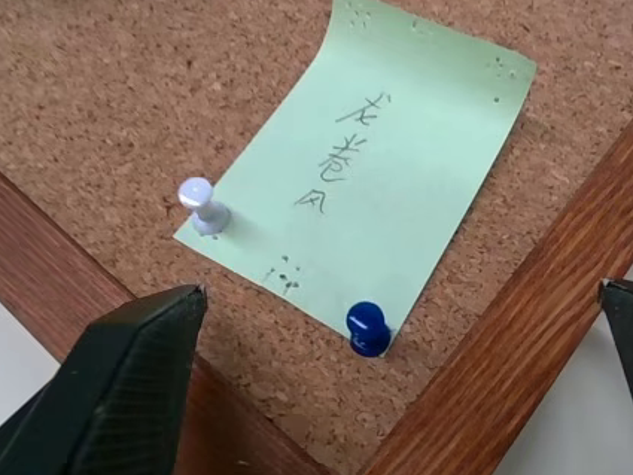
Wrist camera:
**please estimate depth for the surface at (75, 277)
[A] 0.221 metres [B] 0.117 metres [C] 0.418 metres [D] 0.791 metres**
B

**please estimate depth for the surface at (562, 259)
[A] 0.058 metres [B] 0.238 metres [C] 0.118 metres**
C

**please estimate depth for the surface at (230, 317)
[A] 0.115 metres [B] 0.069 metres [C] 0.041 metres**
A

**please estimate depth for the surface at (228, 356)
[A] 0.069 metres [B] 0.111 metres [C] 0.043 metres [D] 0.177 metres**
B

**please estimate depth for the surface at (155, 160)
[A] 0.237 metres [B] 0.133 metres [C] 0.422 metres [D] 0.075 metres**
B

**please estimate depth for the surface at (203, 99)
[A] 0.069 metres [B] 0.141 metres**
B

